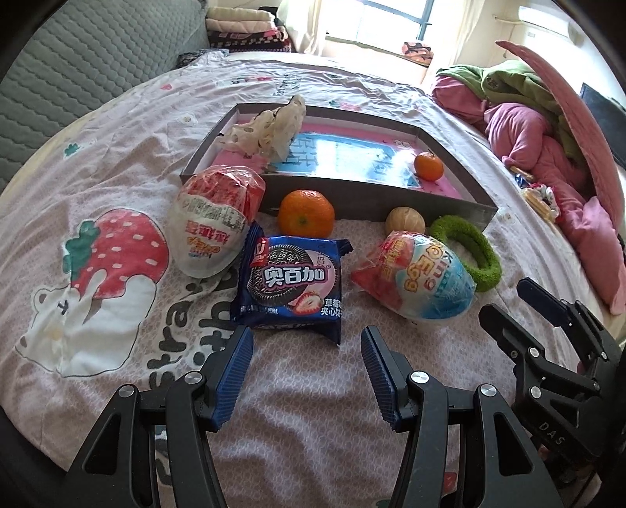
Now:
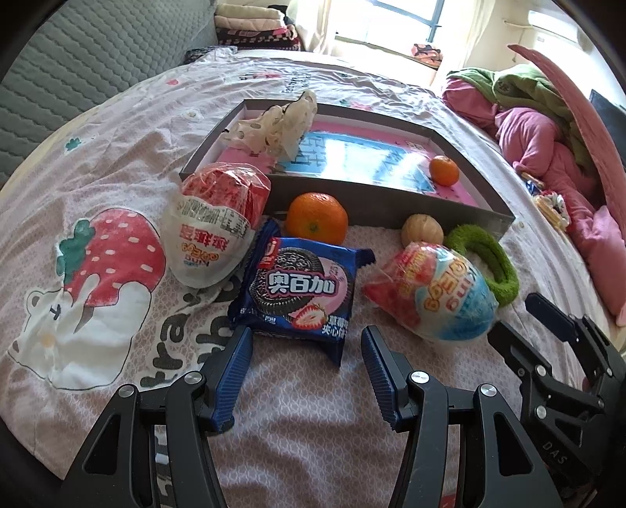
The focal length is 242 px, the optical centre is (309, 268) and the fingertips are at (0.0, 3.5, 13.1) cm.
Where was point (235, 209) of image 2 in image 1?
[235, 207]
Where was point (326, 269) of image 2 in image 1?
[314, 259]
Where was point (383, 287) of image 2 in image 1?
[367, 273]
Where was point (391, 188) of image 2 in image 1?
[377, 184]
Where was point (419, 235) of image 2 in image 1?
[401, 225]
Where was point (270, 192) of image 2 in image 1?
[265, 192]
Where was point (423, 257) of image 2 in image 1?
[402, 243]
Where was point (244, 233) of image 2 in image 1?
[242, 229]
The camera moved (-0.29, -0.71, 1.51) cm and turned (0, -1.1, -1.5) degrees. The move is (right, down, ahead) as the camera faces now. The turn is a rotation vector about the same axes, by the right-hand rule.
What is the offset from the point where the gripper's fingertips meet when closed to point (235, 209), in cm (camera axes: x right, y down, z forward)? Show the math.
Match in image 1: (235, 207)
Lens distortion: small
With the camera's turn undone = (235, 207) rotated by (0, 1.1, 1.5) degrees = (242, 205)
Shift in x = 242 - 235 = 7 px, too small to triangulate
Depth ≈ 11.6 cm
Right of the camera ≈ -3.7 cm
Down from the camera ≈ -3.0 cm
From the fingertips = (right, down, depth) - fingertips = (-3.7, -3.0, 11.6) - (0.0, 3.5, 13.1) = (-3.7, -6.5, -1.5) cm
Between the fingers? no
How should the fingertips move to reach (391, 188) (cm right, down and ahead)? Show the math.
Match in image 1: (377, 184)
Lens distortion: too large to triangulate
Depth ≈ 15.5 cm
Right of the camera ≈ 5.7 cm
Down from the camera ≈ -5.5 cm
From the fingertips = (right, down, depth) - fingertips = (5.7, -5.5, 15.5) - (0.0, 3.5, 13.1) = (5.7, -9.0, 2.4) cm
Between the fingers? no
